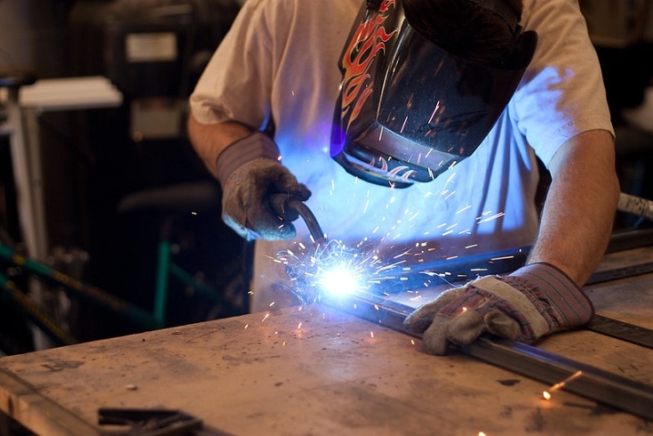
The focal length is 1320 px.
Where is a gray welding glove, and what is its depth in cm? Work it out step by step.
Pixel: (502, 308)
Edges: (406, 326), (584, 294)
Size in pixels = √((584 - 406)² + (326 - 294)²) = 181 px
Actual size ≈ 23.3 cm
Distance = focal length × actual size / size in pixels = 1320 × 23.3 / 181 = 169.9 cm
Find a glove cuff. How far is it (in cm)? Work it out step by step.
Pixel: (557, 292)
Edges: (523, 266), (591, 318)
Size in pixels = √((591 - 523)² + (318 - 266)²) = 86 px
Actual size ≈ 11.3 cm
Distance = focal length × actual size / size in pixels = 1320 × 11.3 / 86 = 173.4 cm
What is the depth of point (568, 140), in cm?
201.2
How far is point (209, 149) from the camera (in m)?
2.16
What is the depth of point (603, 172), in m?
1.96
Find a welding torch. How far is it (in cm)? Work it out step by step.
Pixel: (298, 209)
Edges: (272, 194), (324, 238)
Size in pixels = √((324 - 272)² + (238 - 194)²) = 68 px
Actual size ≈ 9.6 cm
Distance = focal length × actual size / size in pixels = 1320 × 9.6 / 68 = 186.4 cm
